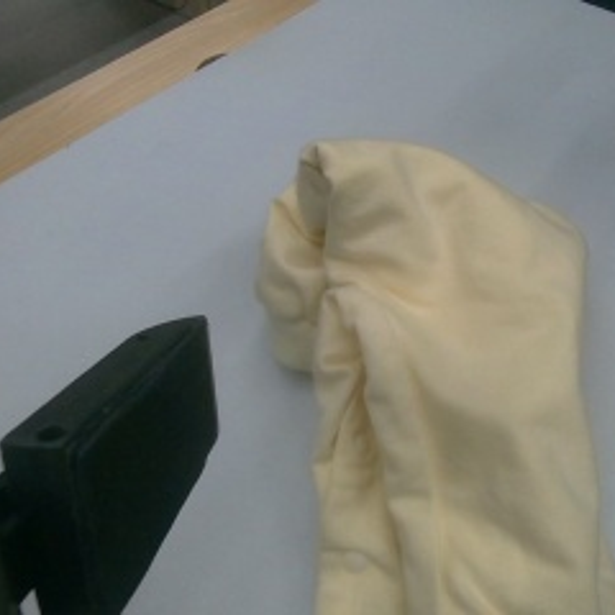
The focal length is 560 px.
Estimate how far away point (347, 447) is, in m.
0.214
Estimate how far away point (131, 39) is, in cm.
153.8
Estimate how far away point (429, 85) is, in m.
0.416
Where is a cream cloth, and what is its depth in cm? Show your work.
Location: (421, 272)
Opposite edges: (319, 396), (578, 365)
Apparent size = √((578 − 319)² + (396 − 365)²) = 261 px
Physical size ≈ 10.0 cm
Depth = focal length × physical size ÷ apparent size = 560 × 10.0 ÷ 261 = 21.5 cm
